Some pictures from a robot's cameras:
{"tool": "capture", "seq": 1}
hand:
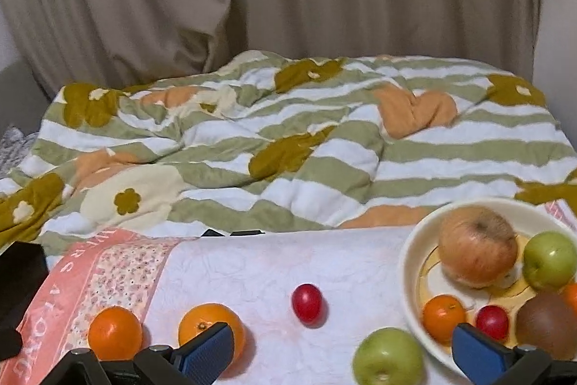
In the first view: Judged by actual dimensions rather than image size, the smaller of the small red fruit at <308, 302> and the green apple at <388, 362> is the small red fruit.
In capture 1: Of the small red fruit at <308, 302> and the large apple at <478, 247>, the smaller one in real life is the small red fruit.
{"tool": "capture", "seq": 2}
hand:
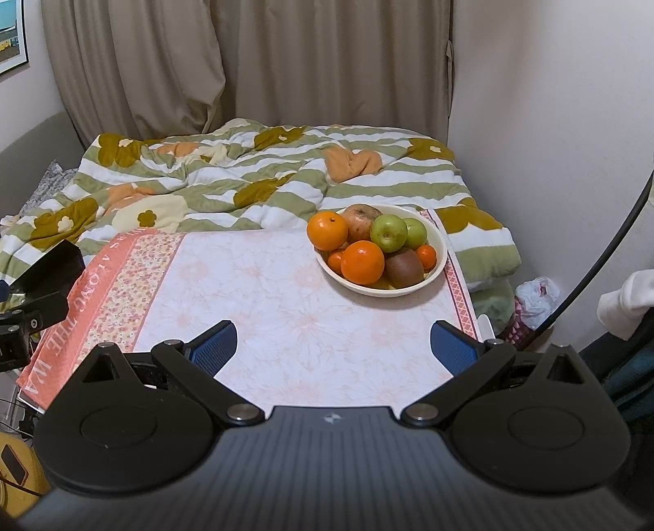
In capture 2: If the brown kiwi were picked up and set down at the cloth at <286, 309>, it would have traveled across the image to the left.
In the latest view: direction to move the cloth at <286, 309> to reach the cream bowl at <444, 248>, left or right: right
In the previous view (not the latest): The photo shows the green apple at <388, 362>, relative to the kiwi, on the left.
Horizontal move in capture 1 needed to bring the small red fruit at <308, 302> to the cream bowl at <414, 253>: right.
